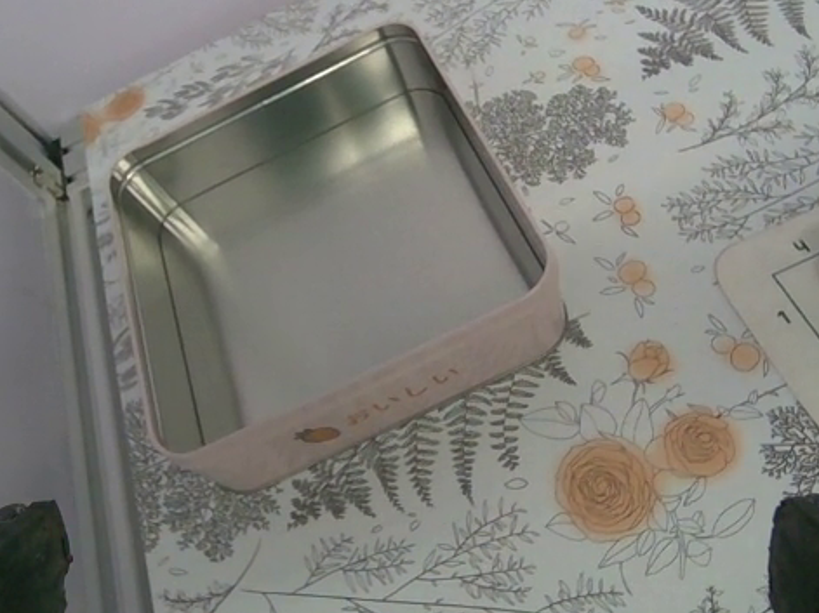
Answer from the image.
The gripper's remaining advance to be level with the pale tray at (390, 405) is 7.7 in.
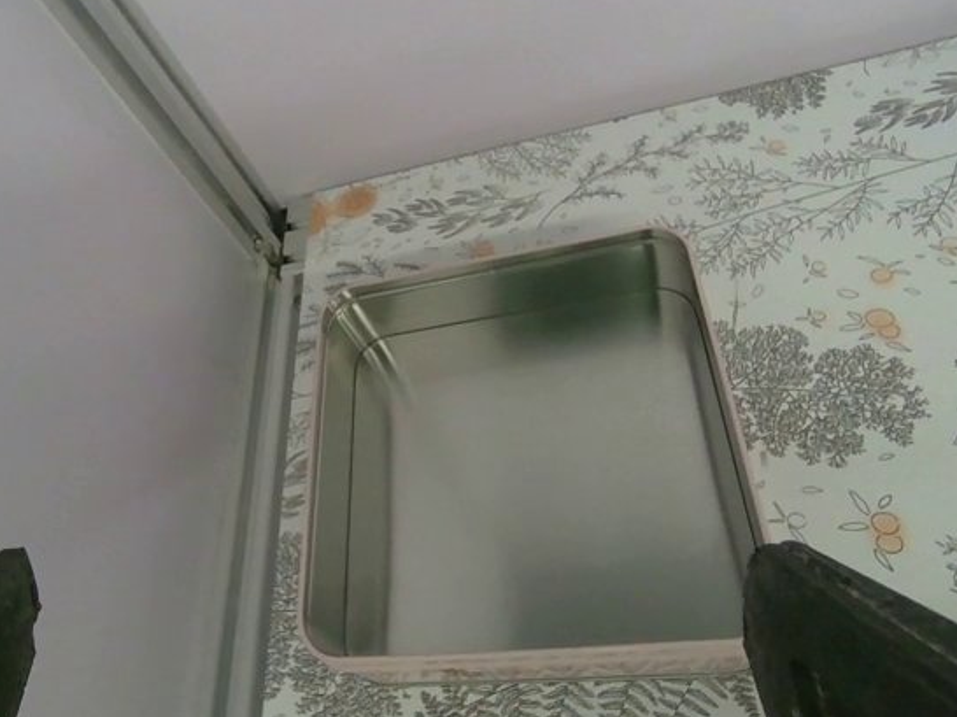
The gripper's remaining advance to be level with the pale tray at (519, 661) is 5.0 in.
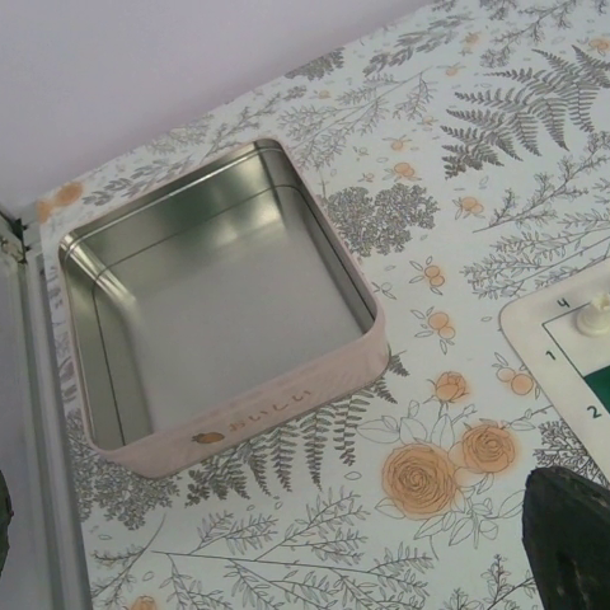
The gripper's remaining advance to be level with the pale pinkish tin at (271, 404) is 7.4 in.
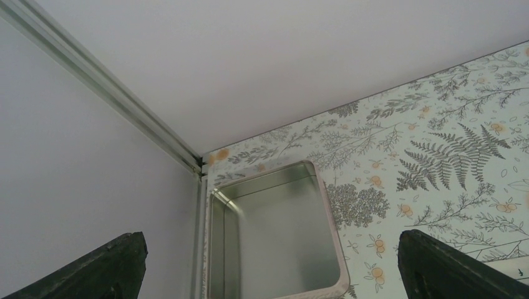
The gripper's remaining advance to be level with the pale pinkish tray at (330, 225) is 7.9 in.
